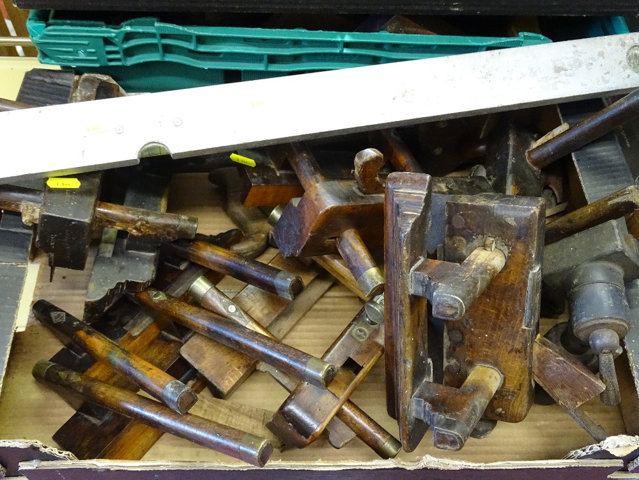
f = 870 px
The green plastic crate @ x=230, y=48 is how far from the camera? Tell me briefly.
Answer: The z-distance from the camera to the green plastic crate @ x=230, y=48 is 87.3 cm.
